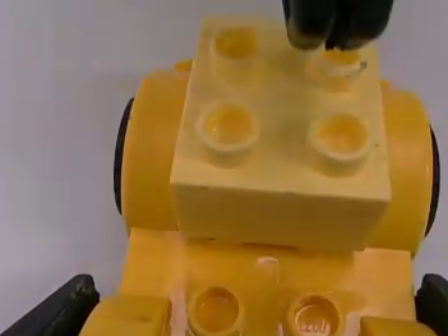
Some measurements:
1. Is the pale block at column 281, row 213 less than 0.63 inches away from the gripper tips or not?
No.
